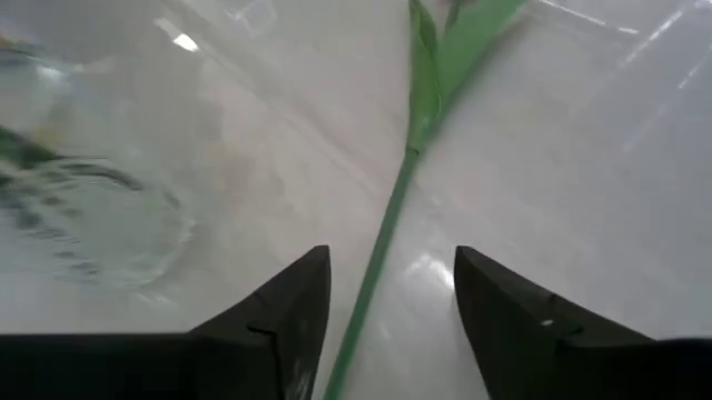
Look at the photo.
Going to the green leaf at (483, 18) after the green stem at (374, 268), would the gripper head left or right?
right
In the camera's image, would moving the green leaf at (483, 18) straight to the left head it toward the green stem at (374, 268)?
yes
